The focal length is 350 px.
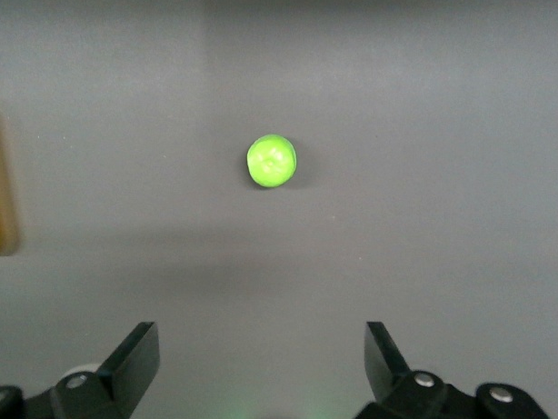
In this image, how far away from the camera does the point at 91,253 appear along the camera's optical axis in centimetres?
61.0

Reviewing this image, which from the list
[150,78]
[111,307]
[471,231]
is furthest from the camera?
[111,307]

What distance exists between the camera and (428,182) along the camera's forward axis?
0.57 m

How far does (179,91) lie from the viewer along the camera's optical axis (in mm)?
545

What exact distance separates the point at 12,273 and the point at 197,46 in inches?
20.24

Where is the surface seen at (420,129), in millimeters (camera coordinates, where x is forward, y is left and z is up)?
(551, -222, 126)

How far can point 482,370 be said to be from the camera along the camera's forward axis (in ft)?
2.12

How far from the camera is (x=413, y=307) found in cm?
62.1

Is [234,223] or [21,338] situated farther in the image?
[21,338]

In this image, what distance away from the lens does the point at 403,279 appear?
0.61 metres

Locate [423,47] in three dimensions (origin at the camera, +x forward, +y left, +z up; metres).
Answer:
(0.525, -0.217, 0.243)

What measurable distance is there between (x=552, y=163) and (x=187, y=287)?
638 millimetres

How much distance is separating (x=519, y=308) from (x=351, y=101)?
0.47 metres

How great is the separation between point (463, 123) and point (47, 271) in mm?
747

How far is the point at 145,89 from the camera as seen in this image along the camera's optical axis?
21.47 inches

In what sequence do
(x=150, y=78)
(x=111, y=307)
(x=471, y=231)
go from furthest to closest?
(x=111, y=307) → (x=471, y=231) → (x=150, y=78)

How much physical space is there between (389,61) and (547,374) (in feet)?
2.08

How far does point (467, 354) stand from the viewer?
0.64 meters

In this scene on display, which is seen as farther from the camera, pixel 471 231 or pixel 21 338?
pixel 21 338

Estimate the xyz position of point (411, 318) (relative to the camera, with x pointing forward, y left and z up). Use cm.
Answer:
(62.6, -23.6, -19.5)

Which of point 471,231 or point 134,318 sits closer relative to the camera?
point 471,231

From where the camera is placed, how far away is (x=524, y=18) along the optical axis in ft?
1.68

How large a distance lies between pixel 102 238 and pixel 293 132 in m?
0.37
